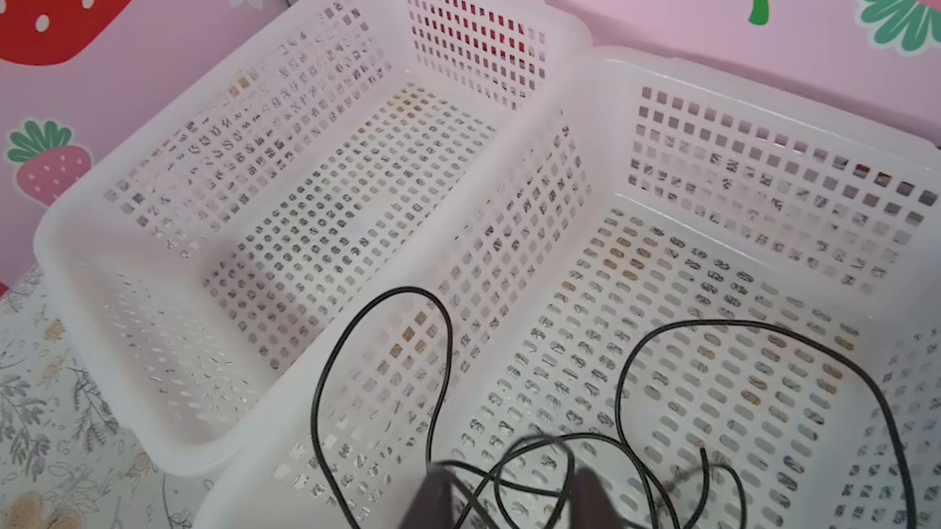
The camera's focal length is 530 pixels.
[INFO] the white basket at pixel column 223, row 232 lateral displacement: 10 inches left
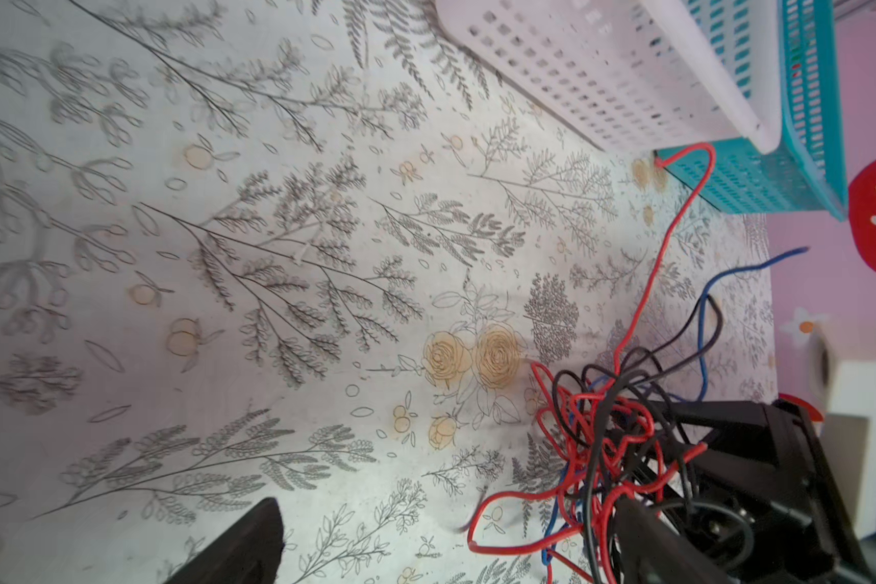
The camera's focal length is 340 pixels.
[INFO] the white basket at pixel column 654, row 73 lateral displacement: 4 inches right
